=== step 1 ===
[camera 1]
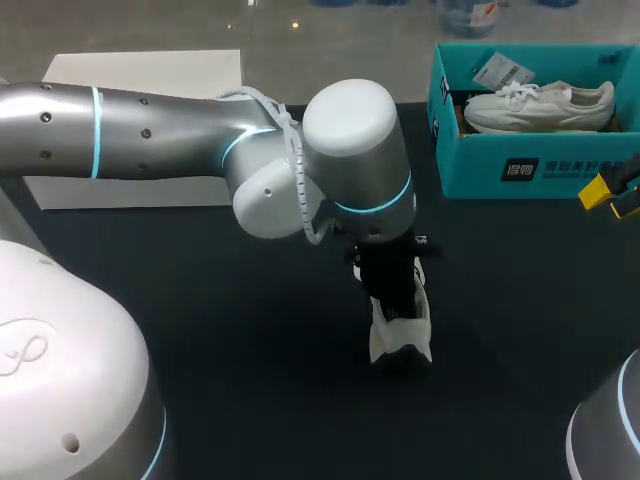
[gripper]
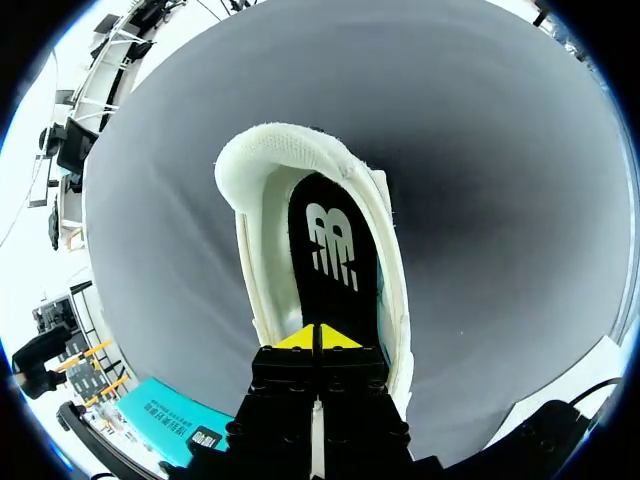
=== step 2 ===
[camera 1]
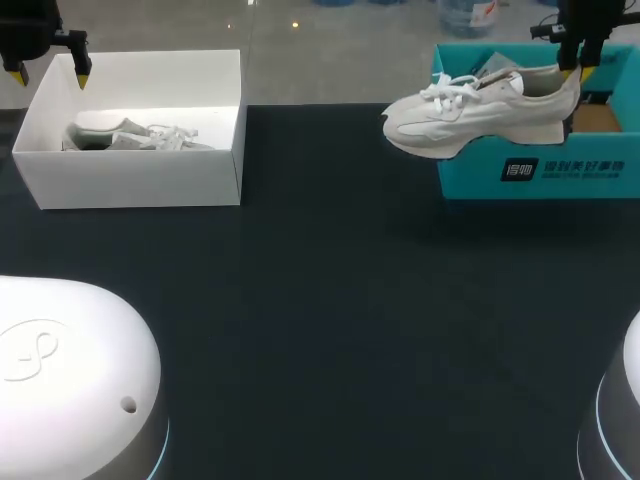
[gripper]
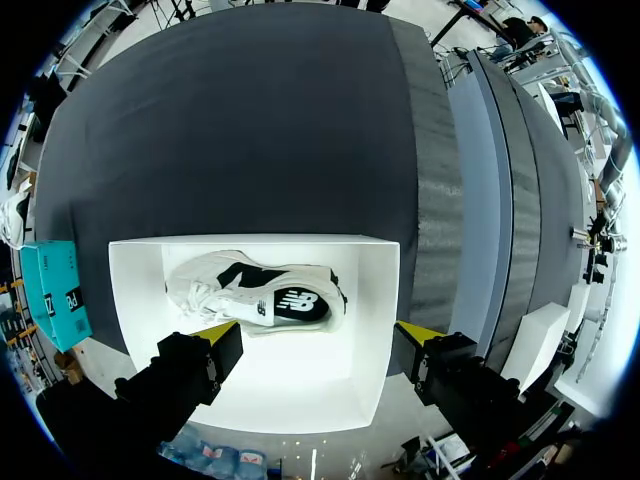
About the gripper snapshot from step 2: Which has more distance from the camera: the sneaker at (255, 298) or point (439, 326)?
point (439, 326)
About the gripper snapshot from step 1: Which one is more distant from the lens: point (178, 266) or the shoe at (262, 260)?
point (178, 266)
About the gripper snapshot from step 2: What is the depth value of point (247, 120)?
31.6 cm
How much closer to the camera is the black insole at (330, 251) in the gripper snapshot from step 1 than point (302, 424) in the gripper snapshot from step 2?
12.7 cm
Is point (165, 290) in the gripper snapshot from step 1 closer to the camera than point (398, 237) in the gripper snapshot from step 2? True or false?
true
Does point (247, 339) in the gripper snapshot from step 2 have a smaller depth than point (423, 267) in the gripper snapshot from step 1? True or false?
false
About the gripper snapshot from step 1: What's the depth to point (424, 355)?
17.1 cm
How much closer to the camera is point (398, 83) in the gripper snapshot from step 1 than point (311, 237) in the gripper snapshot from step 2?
15.0 cm
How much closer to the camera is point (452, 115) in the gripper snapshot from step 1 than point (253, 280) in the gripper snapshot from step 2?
13.9 cm
